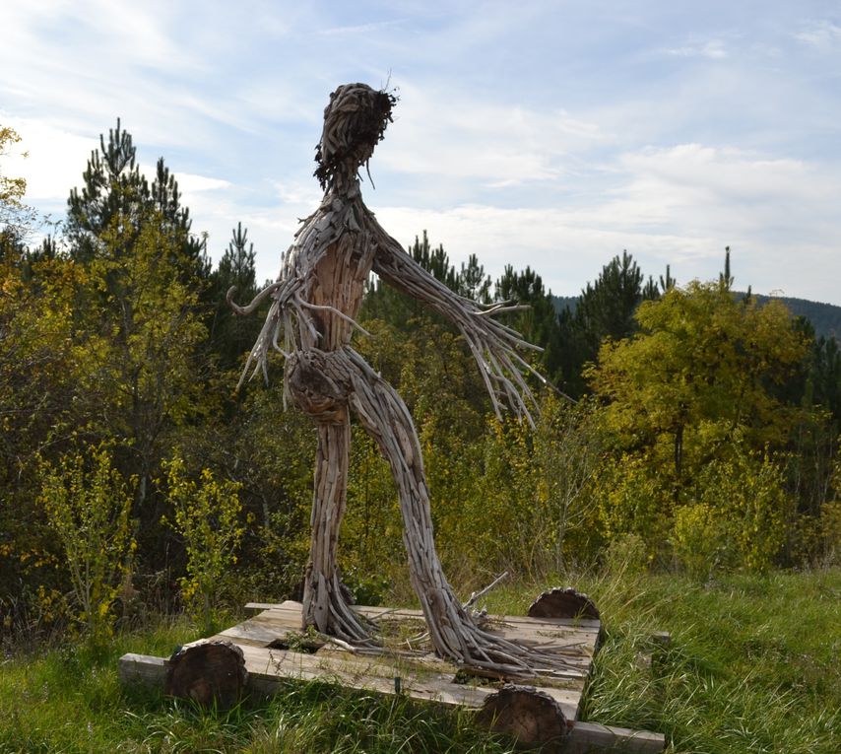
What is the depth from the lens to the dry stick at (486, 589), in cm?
416.0
